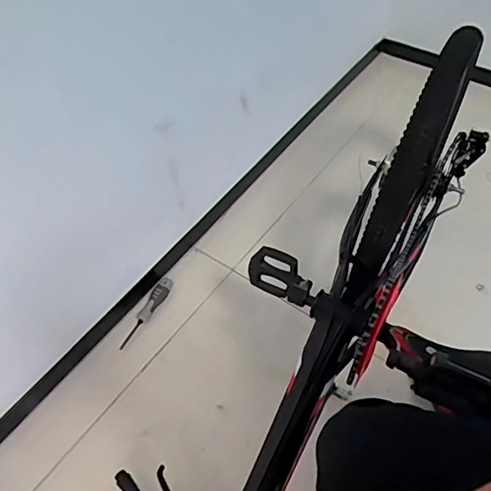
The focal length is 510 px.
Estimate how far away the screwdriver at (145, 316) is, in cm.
115.4
